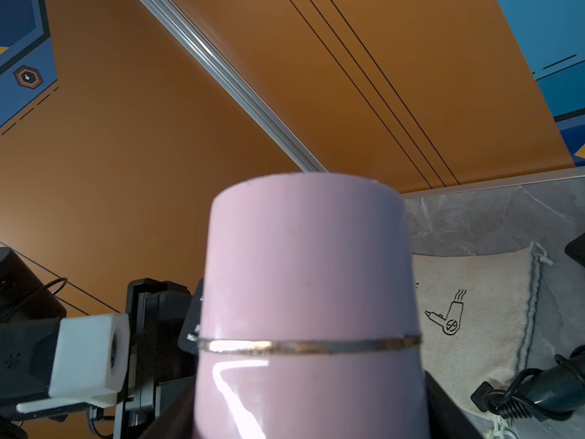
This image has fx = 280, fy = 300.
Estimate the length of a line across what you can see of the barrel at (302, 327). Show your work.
Real size ≈ 5.9 cm
Opposite edges: (197, 327), (418, 327)
Apparent size = 418 - 197 = 221 px
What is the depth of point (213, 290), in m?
0.07
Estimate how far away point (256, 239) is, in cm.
6.9
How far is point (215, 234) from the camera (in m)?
0.08
